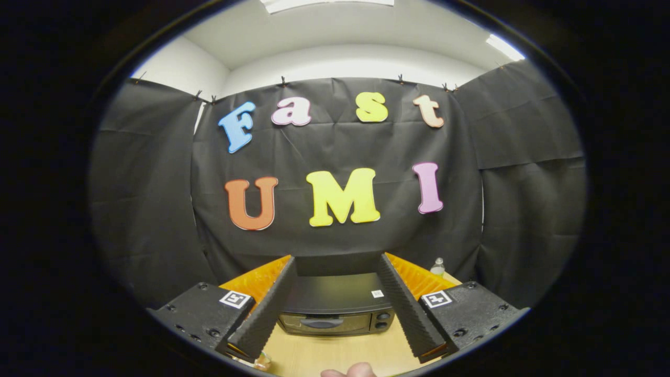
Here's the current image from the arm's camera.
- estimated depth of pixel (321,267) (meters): 0.741
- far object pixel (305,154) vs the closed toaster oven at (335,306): pixel (305,154)
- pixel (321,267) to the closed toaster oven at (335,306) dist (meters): 0.409
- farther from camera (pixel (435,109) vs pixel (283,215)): pixel (435,109)
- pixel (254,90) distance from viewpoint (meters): 0.873
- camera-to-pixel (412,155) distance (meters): 0.877
